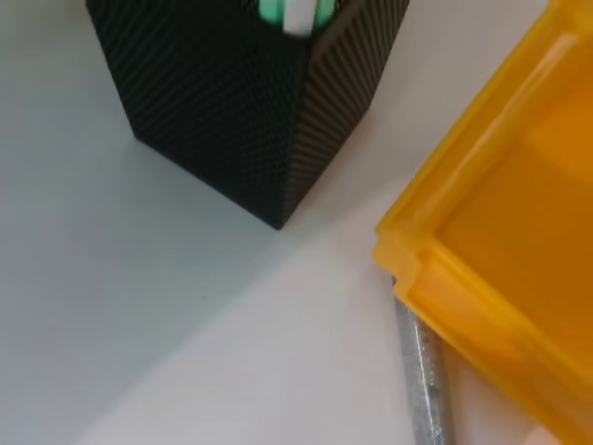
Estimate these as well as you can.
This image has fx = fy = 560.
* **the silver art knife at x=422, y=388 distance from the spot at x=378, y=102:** 4.7 in
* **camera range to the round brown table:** not in this picture
